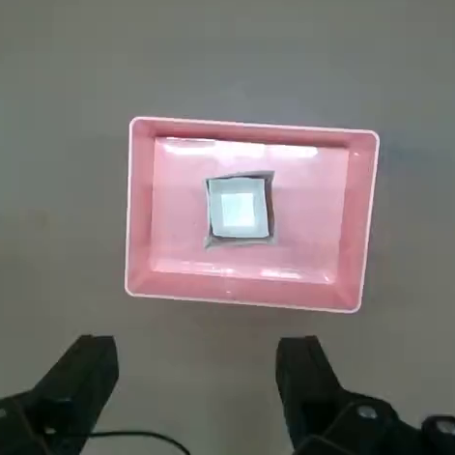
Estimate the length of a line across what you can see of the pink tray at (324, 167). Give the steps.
True span: about 32.1 cm
Edges: (127, 207), (369, 222)
Span in pixels = sqrt((369 - 127)^2 + (222 - 207)^2) = 242 px
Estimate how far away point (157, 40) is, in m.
0.562
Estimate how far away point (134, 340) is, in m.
0.627
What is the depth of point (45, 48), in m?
0.573
